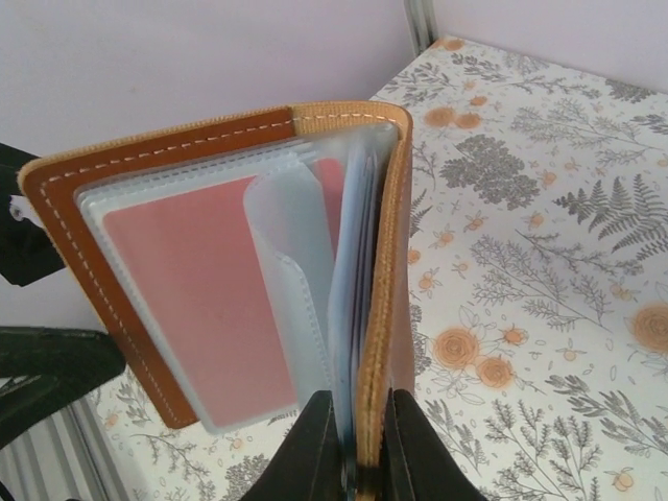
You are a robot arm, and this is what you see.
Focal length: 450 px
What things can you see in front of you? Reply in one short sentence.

I can see a brown stitched holder with clear sleeves and a pinkish-red insert, a surface with a plant and flower print, and black gripper fingers.

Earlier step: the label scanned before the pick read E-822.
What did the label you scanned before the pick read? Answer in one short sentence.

The label read E-822.

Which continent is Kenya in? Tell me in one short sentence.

Kenya is in Africa.

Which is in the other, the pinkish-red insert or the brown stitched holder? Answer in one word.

Insert

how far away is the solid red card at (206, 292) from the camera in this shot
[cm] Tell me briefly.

Maybe 11.6 cm.

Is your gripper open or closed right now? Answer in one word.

Open

